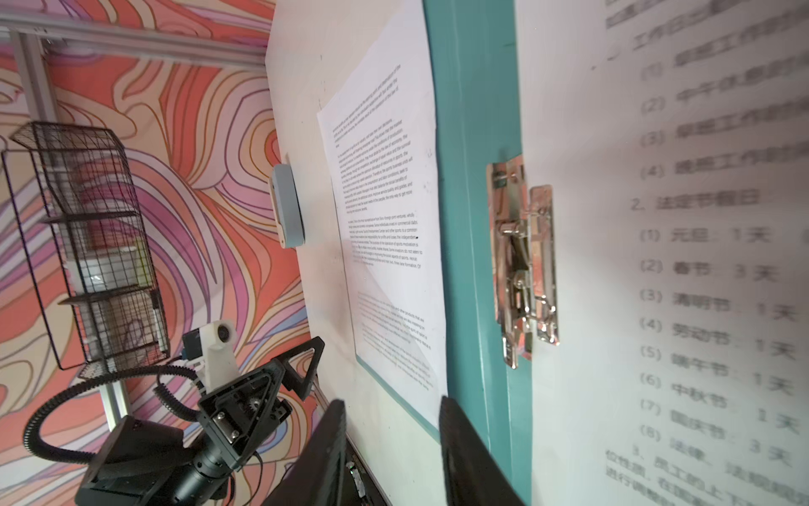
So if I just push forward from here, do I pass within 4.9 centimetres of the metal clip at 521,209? No.
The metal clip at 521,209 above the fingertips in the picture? Yes.
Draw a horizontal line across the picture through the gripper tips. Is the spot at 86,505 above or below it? Below.
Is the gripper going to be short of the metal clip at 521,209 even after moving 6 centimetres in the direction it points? Yes.
